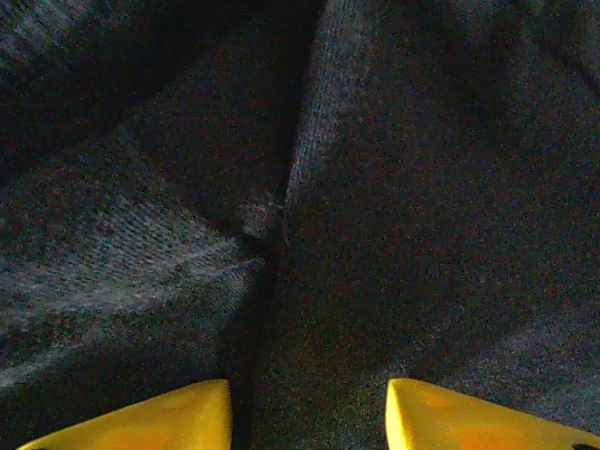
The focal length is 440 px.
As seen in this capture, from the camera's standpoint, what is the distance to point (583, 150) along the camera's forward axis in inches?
3.93

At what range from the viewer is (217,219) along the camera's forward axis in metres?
0.080

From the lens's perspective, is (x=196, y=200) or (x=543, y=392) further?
(x=543, y=392)

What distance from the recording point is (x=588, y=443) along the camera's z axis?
62 mm

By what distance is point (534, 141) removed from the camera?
9.7 cm

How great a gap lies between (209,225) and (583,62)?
8.6cm

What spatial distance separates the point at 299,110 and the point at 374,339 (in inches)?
2.05

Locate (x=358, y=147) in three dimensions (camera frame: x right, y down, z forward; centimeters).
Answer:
(1.1, -1.5, 8.6)

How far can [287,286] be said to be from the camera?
0.090 meters

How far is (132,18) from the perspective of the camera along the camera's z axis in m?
0.071

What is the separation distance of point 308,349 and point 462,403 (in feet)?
0.107

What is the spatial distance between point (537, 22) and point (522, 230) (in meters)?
0.045

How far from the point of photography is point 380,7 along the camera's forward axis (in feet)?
0.262

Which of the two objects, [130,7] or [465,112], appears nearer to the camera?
[130,7]

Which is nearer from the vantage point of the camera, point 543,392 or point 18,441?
point 18,441

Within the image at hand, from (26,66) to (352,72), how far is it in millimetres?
54

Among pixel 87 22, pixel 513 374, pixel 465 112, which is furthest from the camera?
pixel 513 374

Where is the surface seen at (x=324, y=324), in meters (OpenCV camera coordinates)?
(0.005, 0.021, 0.093)

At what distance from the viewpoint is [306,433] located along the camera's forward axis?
97 mm

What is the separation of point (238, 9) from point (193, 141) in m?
0.024

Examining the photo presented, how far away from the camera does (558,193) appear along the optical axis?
102 millimetres

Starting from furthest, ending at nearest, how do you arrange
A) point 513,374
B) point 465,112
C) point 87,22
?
point 513,374 → point 465,112 → point 87,22

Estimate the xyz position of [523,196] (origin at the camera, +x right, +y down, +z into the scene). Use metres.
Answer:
(0.051, -0.007, 0.100)
